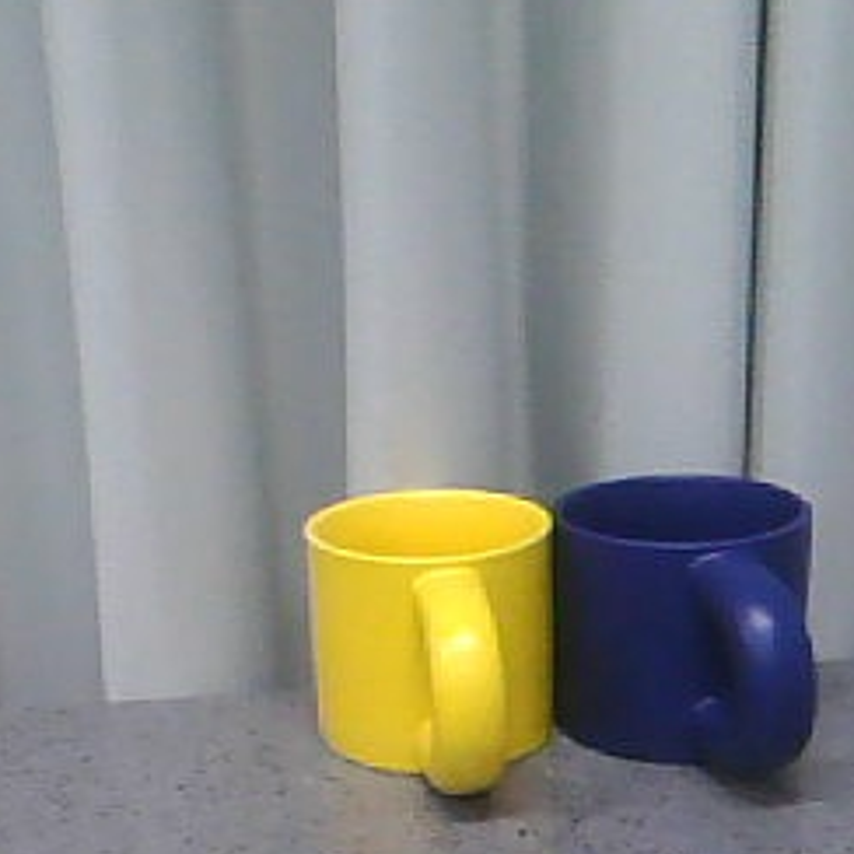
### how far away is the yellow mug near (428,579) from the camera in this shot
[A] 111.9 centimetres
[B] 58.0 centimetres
[B] 58.0 centimetres

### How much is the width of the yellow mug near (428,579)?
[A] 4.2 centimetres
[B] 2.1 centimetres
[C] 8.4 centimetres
[C] 8.4 centimetres

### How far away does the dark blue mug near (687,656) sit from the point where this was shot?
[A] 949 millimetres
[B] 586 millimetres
[B] 586 millimetres

